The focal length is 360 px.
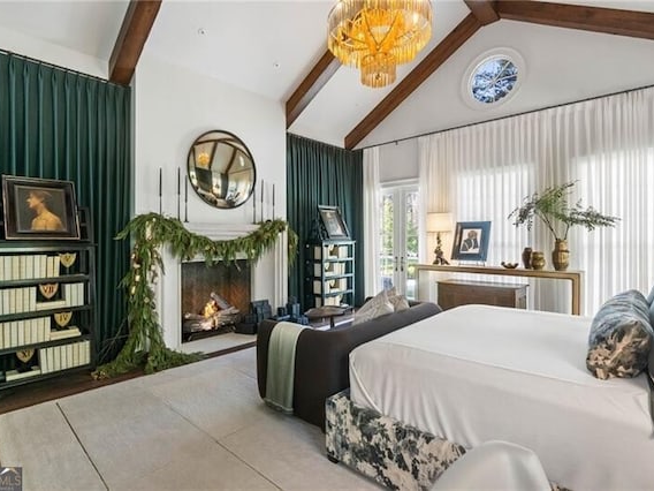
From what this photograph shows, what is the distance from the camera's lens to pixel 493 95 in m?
5.16

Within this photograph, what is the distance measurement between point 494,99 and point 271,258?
3.92 meters

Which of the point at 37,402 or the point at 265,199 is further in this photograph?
the point at 265,199

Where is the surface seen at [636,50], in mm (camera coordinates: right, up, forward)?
(3492, 2208, 4110)

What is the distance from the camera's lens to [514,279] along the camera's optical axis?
17.1 feet

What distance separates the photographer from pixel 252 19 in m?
3.97

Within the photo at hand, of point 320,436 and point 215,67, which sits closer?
point 320,436

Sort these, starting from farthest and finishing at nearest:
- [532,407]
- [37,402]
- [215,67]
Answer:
1. [215,67]
2. [37,402]
3. [532,407]

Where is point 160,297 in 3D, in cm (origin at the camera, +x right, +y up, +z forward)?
(-186, -58, 392)

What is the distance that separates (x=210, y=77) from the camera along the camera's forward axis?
448 cm

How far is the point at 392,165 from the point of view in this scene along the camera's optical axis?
253 inches

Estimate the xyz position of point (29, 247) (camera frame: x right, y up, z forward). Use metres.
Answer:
(-2.55, -0.01, 2.99)

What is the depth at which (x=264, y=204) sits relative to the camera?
5074 mm

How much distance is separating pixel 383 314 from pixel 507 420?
3.85 ft

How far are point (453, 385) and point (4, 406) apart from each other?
3.37 metres

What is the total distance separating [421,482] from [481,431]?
427mm

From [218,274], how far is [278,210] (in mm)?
1263

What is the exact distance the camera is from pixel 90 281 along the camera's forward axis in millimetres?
3315

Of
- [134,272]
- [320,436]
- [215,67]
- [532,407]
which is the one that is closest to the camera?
[532,407]

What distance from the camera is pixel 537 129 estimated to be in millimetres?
4774

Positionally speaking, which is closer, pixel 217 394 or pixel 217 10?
pixel 217 394

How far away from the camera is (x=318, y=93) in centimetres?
544

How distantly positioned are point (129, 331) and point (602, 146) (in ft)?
19.3
